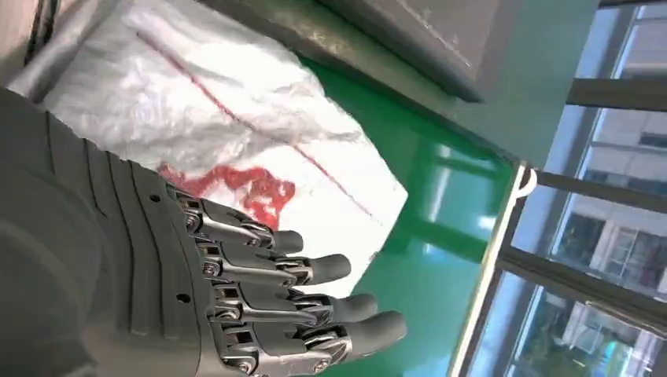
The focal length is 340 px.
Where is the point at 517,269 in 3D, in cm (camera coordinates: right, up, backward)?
(129.7, -55.9, -240.5)

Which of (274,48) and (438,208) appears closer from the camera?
(274,48)

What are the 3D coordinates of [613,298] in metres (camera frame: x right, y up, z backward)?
(1.704, -0.657, -2.054)

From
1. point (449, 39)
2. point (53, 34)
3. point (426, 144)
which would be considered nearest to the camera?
point (53, 34)

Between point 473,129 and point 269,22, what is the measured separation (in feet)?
1.036

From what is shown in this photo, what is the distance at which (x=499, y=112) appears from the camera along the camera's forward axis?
47.6 cm

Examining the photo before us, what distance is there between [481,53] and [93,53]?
1.065ft

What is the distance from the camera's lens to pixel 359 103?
338mm

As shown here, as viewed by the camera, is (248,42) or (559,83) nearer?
(248,42)

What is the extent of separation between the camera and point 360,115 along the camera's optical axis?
0.344 meters

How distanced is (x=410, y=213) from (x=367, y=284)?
11.3 cm

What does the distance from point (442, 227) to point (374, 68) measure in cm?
33.4

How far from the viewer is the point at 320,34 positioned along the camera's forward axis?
25.0 cm

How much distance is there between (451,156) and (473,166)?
8.7cm

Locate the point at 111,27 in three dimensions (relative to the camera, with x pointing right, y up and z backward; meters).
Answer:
(-0.127, 0.093, -0.191)

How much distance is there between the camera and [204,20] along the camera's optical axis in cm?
21.2

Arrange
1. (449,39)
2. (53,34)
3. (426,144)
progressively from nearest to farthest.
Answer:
1. (53,34)
2. (449,39)
3. (426,144)

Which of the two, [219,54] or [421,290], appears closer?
[219,54]

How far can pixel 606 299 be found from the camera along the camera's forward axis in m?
2.074

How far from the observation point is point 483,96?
0.366 meters

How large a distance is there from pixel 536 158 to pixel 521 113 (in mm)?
135

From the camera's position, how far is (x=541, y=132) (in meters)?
0.600

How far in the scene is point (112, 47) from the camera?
189mm
